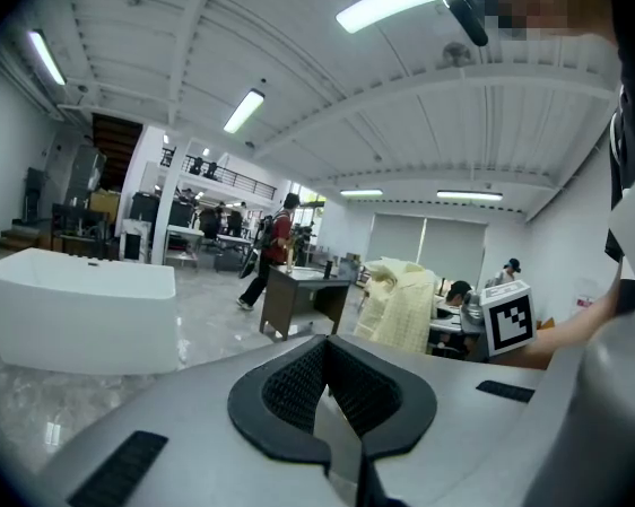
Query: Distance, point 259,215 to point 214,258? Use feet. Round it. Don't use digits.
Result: Six feet.
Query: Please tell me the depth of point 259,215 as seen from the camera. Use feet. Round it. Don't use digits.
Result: Sixteen feet.
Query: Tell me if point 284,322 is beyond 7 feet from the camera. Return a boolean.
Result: False
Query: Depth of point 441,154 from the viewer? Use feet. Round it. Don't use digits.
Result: Seven feet.
